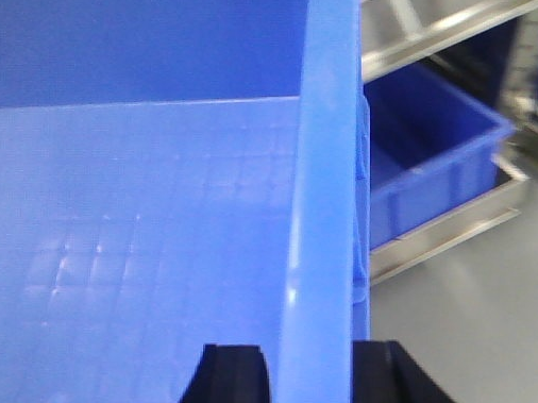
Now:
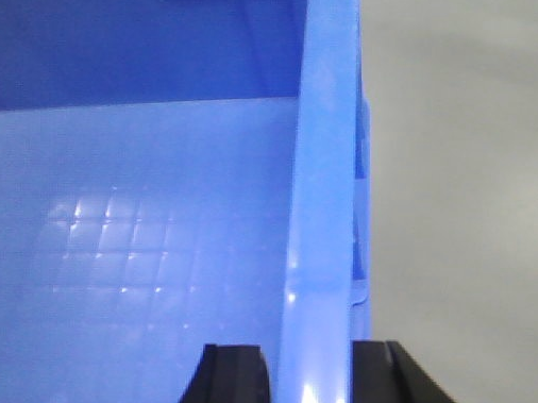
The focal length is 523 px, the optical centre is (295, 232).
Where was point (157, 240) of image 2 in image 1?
[158, 240]
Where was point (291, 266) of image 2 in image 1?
[292, 266]
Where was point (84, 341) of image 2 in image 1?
[85, 341]
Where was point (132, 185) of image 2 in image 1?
[133, 185]
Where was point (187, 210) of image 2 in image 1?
[188, 210]
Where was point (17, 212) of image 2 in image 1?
[18, 212]
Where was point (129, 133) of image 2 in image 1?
[129, 133]
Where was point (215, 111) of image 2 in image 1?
[215, 111]
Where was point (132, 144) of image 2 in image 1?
[133, 144]
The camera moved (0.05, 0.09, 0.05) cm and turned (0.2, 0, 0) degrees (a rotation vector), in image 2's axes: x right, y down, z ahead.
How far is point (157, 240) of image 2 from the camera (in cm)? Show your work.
In image 1: (158, 240)
Lens distortion: small
Without the rotation = (158, 240) rotated by (-0.2, 0, 0) degrees = (158, 242)
Shift in y = 242 − 240 = 2 px, too small to triangulate
Depth by eye ≈ 30.2 cm
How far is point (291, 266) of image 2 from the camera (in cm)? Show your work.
In image 1: (292, 266)
Lens distortion: small
Without the rotation = (292, 266) rotated by (-0.2, 0, 0) degrees = (292, 268)
Shift in y = 268 − 266 = 2 px, too small to triangulate
Depth by eye ≈ 13.9 cm
